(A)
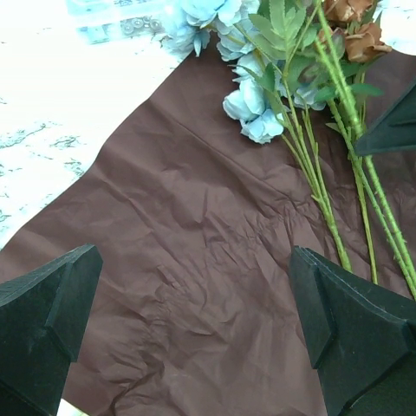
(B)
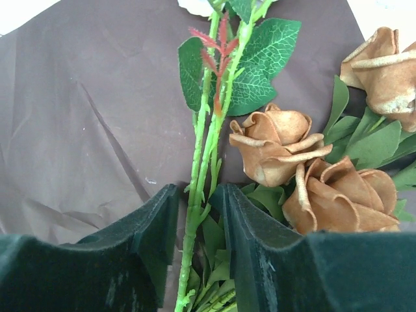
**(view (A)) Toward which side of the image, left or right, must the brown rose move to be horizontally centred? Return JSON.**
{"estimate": "left"}

